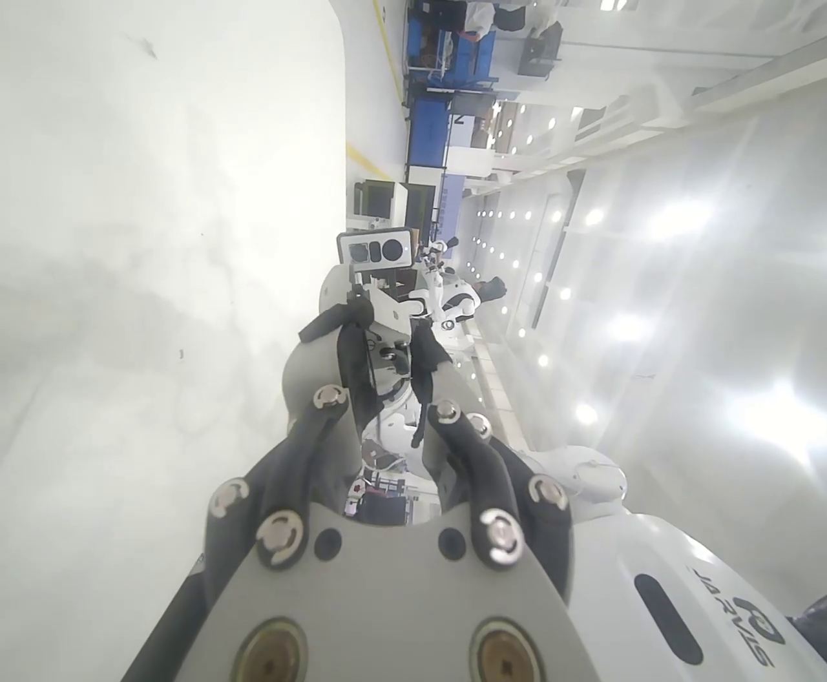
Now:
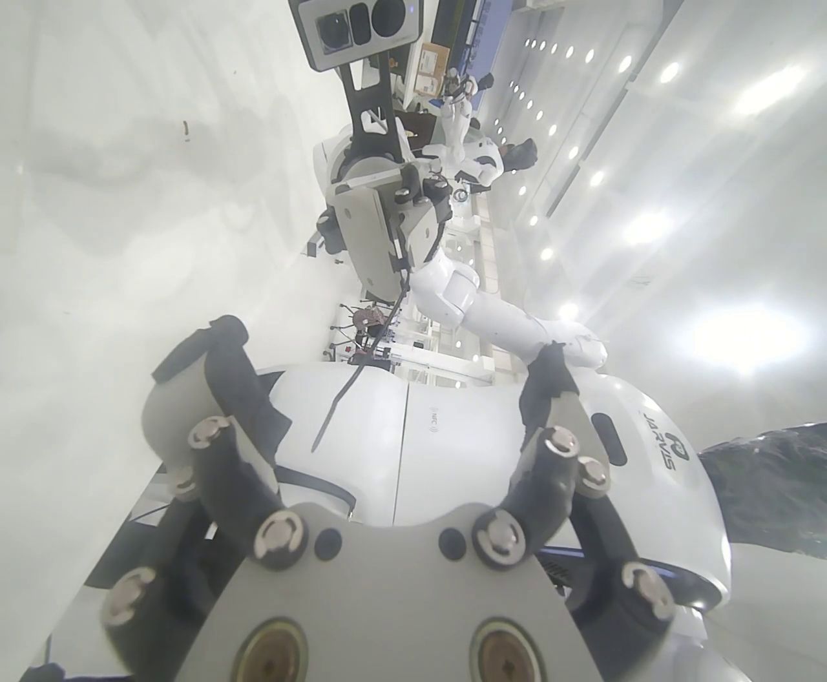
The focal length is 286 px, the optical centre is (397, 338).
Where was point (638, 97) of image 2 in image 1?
[575, 235]
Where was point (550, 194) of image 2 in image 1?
[530, 310]
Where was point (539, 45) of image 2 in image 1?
[488, 214]
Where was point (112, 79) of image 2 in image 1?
[123, 343]
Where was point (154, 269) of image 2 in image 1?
[126, 484]
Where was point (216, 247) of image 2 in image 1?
[198, 440]
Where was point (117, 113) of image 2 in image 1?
[121, 365]
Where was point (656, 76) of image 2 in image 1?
[584, 220]
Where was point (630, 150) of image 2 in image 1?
[585, 270]
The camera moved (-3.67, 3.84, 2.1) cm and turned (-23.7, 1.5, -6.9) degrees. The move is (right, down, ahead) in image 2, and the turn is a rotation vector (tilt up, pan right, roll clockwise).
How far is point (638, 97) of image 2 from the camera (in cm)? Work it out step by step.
In image 1: (575, 235)
Lens distortion: small
Without the rotation = (575, 235) rotated by (23.7, -1.5, 6.9) degrees = (632, 103)
Parallax in x = 632 - 638 = -6 px, too small to triangulate
Estimated depth ~ 398.4 cm
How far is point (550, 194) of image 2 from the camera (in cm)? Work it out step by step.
In image 1: (530, 310)
Lens distortion: small
Without the rotation = (530, 310) rotated by (23.7, -1.5, 6.9) degrees = (547, 198)
Parallax in y = 198 - 194 = 4 px, too small to triangulate
Estimated depth ~ 521.9 cm
